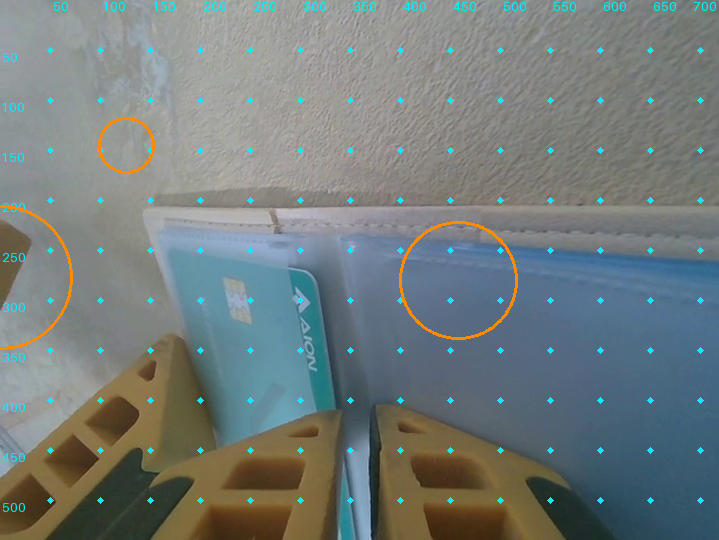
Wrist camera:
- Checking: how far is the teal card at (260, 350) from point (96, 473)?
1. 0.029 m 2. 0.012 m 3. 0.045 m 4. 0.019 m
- 3. 0.045 m
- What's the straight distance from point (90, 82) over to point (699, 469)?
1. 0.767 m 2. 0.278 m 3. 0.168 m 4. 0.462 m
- 3. 0.168 m
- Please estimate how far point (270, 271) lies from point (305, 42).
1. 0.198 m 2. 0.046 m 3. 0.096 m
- 2. 0.046 m
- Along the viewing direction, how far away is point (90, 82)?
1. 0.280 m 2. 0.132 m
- 2. 0.132 m
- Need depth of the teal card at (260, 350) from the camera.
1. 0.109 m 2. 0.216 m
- 1. 0.109 m
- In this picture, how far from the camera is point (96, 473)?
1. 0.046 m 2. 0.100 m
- 2. 0.100 m
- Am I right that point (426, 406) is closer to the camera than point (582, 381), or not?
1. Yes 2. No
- 2. No
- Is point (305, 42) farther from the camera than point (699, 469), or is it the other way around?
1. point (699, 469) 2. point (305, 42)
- 2. point (305, 42)
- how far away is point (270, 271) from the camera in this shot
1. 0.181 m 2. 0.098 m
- 2. 0.098 m
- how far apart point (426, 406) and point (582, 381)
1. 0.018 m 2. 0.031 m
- 2. 0.031 m
